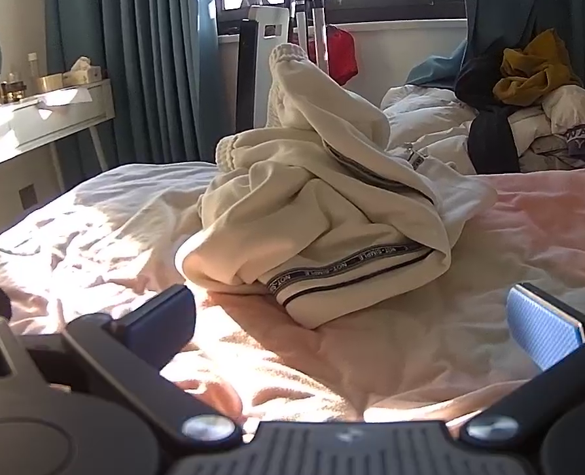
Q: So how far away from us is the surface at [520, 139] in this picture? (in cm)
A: 104.6 centimeters.
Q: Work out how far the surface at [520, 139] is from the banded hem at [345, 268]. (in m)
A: 0.820 meters.
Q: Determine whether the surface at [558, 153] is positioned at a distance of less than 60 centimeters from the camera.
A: No.
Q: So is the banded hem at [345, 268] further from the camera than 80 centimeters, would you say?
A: No.
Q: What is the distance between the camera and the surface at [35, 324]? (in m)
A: 0.423 meters.
